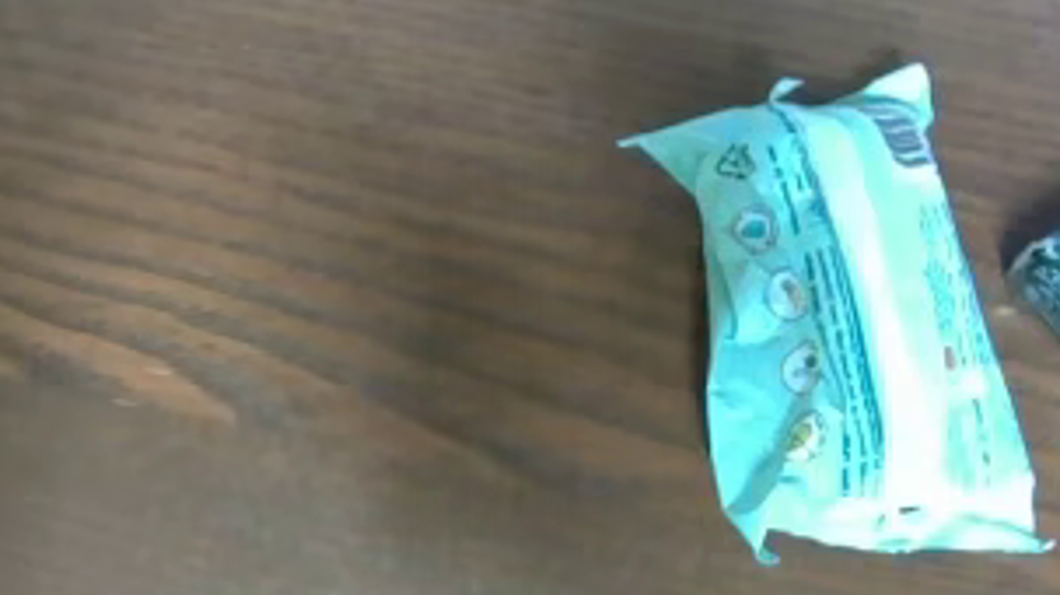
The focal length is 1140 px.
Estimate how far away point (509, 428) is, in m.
0.293
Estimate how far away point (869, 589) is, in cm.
27.3
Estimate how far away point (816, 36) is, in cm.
31.6
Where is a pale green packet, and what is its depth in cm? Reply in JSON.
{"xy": [869, 460], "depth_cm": 24.7}
